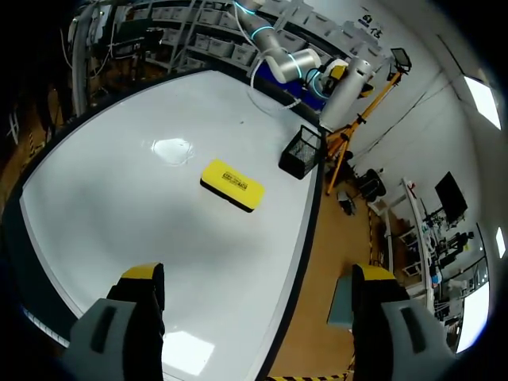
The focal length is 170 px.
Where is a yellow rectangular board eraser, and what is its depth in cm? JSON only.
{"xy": [242, 190], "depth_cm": 28.0}
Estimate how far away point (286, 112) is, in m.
0.63
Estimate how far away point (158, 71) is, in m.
1.76
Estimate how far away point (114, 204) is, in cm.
19.1
